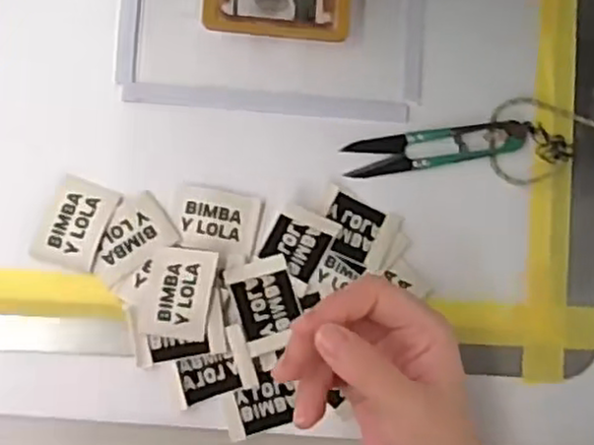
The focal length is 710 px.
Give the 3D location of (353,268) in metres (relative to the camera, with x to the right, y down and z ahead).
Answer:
(0.031, 0.025, 0.393)

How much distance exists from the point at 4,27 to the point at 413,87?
231 mm

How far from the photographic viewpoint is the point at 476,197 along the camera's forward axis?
0.410 m

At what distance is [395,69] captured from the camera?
0.413 m

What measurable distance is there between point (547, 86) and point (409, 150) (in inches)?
3.68

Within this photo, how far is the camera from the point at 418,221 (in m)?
0.406

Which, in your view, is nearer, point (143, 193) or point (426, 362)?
point (426, 362)

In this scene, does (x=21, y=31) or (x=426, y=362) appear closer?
(x=426, y=362)

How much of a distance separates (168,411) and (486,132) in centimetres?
23.7

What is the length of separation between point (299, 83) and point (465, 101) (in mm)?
98

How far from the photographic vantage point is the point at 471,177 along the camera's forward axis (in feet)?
1.346

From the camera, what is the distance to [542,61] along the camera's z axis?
0.417 m

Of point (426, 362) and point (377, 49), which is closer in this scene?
point (426, 362)

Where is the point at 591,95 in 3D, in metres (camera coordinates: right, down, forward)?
(0.178, -0.077, 0.424)

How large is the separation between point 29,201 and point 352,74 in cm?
19.2

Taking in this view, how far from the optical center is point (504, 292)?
40.5cm

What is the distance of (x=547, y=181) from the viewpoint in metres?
0.409

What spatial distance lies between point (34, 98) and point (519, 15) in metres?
0.282

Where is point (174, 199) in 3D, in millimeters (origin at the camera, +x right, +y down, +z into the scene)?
(-67, -13, 394)

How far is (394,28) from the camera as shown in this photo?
41.5 cm

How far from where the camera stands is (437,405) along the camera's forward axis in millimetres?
308
